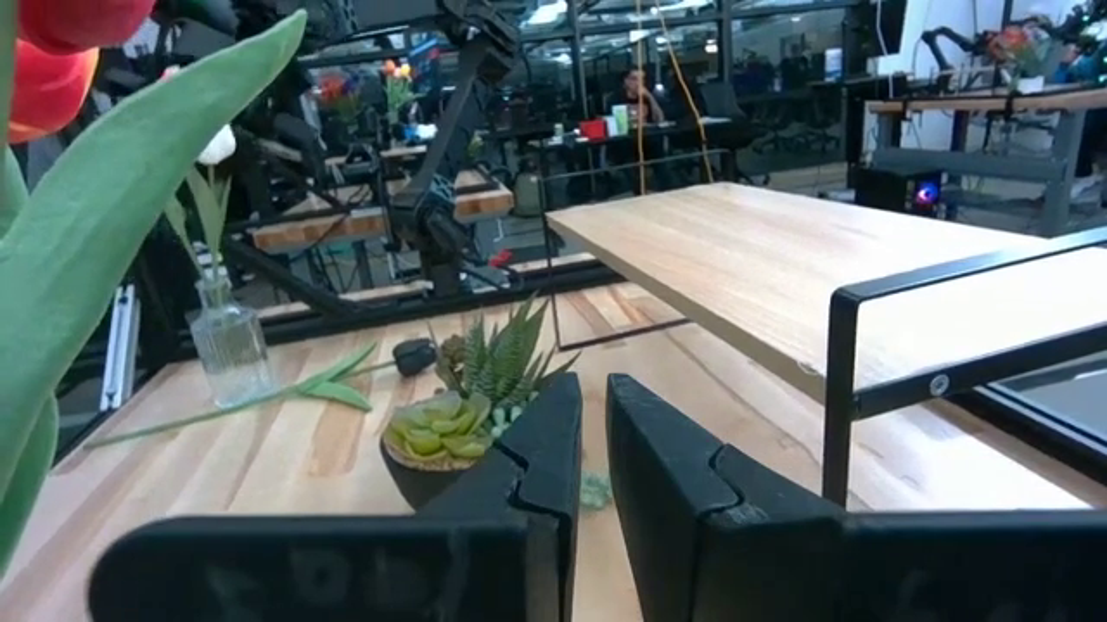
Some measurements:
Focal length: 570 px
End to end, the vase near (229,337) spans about 5.1in.
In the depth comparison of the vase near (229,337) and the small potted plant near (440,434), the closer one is the small potted plant.
